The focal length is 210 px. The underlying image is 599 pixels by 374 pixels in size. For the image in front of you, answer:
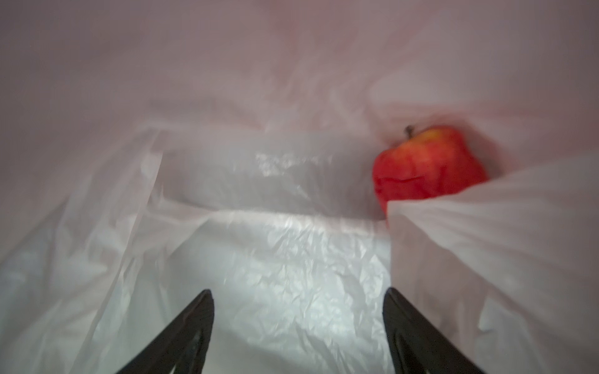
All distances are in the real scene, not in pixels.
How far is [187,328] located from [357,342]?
0.173 m

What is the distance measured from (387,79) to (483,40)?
0.077 metres

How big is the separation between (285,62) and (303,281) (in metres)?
0.215

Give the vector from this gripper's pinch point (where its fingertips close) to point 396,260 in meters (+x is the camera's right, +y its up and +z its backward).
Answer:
(0.088, -0.013, -0.090)

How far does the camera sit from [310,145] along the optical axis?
21.5 cm

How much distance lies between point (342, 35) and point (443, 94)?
10.8 centimetres

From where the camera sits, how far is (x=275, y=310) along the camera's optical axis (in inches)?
8.56

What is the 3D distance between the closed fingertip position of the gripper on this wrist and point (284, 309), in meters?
0.138

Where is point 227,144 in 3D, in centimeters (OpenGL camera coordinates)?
(-7.9, 4.2, -24.4)

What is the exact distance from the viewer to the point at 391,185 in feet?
0.602

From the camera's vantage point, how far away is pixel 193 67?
0.869ft

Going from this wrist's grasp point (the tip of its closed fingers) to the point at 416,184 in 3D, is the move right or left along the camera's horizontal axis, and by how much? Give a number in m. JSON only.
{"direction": "right", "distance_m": 0.102}

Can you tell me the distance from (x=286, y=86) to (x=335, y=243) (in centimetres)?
16.1

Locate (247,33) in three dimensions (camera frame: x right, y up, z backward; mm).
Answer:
(-56, 162, -243)

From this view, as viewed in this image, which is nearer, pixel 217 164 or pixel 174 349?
pixel 174 349

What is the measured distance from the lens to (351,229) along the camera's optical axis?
0.653 feet

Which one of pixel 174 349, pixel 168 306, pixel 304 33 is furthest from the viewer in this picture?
pixel 168 306

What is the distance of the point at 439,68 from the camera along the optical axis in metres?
0.183

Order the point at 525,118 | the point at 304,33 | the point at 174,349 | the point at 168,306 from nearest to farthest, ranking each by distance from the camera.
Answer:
the point at 174,349, the point at 525,118, the point at 304,33, the point at 168,306

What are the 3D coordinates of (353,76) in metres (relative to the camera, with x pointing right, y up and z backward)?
(0.056, 0.098, -0.205)

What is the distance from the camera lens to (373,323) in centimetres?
18.8

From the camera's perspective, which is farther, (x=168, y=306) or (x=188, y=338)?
(x=168, y=306)

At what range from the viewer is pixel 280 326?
0.704 feet

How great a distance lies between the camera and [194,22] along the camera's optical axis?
26.7cm

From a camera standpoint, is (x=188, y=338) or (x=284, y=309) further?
(x=284, y=309)

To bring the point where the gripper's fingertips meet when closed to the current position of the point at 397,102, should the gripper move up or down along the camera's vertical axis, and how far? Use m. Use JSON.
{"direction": "up", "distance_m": 0.120}

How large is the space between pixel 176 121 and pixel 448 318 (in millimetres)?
345
